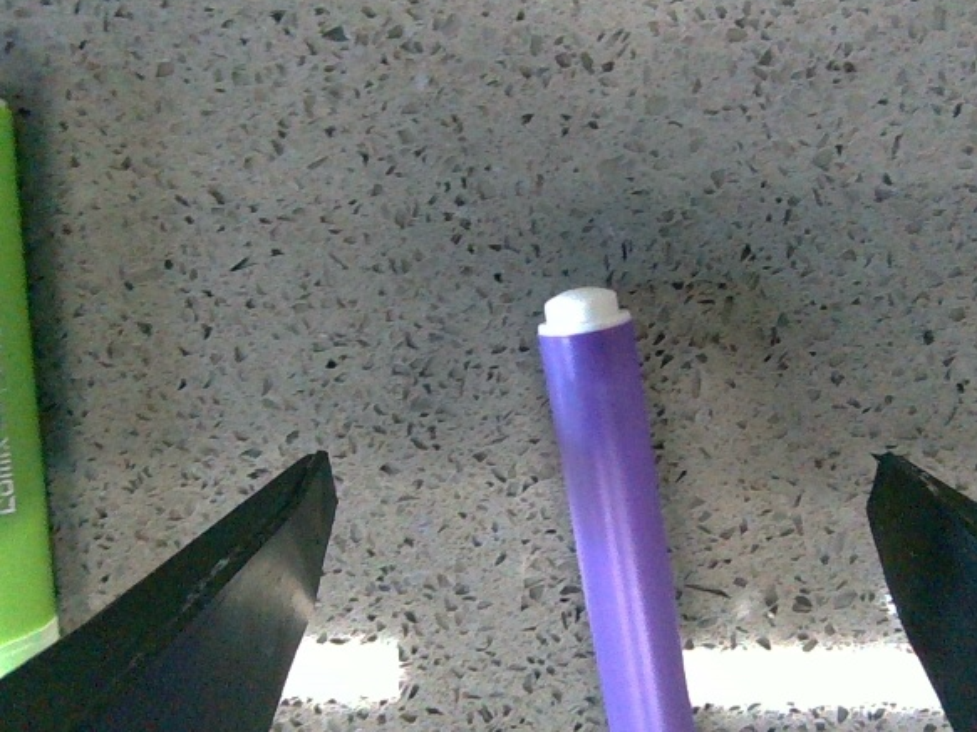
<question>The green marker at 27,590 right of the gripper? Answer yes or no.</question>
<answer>no</answer>
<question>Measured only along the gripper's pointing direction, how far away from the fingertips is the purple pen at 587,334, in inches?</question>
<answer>0.5</answer>
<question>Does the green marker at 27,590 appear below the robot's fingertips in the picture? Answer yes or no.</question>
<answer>yes</answer>
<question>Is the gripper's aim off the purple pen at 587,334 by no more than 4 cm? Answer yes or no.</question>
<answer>yes</answer>
